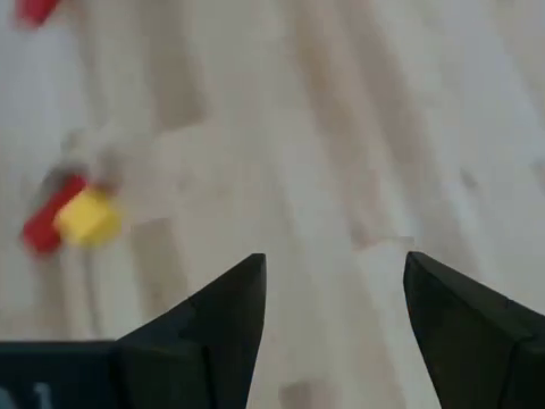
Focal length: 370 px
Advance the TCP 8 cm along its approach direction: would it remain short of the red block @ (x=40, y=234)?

Yep.

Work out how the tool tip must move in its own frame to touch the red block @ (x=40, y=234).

You'd move 22.3 cm left, 7.0 cm down and 17.4 cm forward.

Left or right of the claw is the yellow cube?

The yellow cube? left.

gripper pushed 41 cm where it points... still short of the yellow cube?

Nope.

